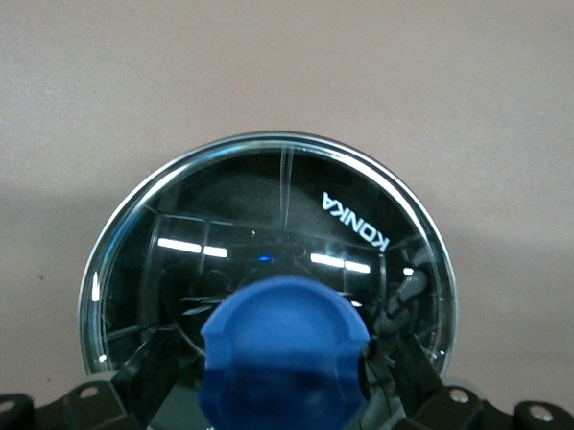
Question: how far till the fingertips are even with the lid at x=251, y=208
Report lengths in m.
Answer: 0.02 m.

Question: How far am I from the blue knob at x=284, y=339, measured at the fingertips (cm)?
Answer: 4 cm.

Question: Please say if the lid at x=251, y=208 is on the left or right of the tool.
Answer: Left.

